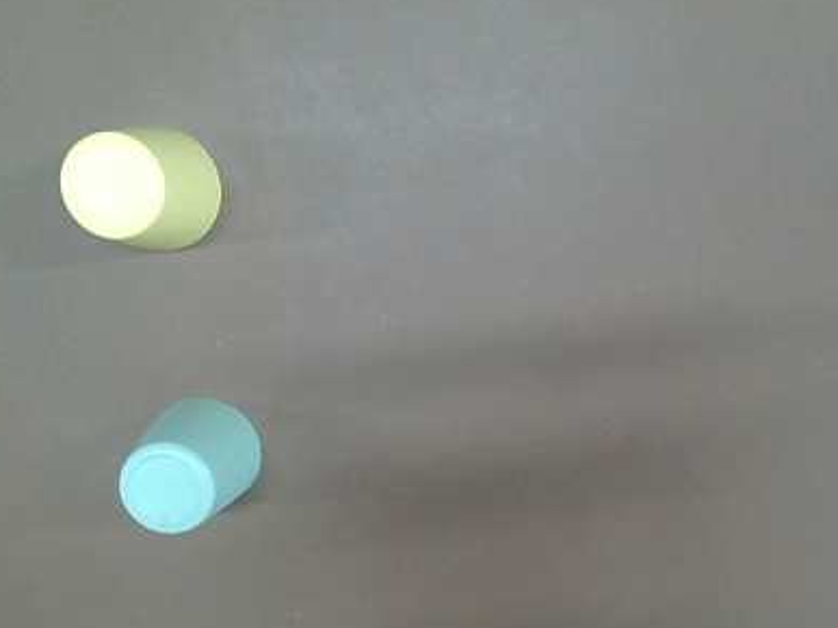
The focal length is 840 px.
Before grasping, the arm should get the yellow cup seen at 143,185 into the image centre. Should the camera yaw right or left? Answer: left
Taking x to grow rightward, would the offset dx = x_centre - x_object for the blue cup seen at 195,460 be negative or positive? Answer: positive
